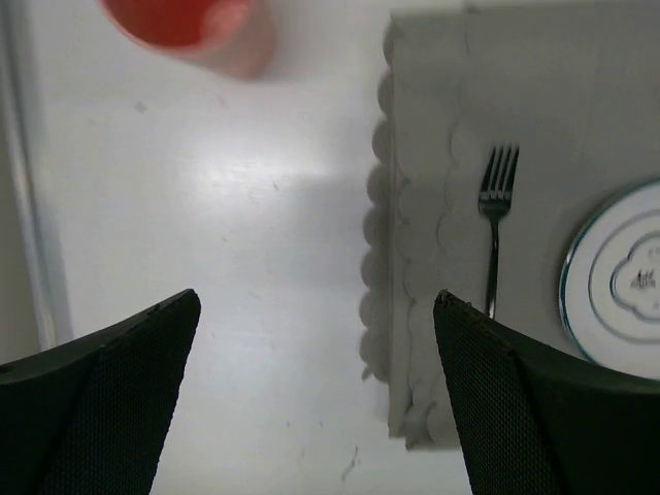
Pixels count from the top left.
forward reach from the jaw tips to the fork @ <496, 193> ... 17 cm.
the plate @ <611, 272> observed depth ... 34 cm.
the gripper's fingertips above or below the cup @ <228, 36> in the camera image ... Below.
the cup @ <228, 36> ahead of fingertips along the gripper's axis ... 14 cm.
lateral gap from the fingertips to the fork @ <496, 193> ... Right: 14 cm.
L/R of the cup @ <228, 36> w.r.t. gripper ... Left.
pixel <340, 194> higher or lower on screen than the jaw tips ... Higher.
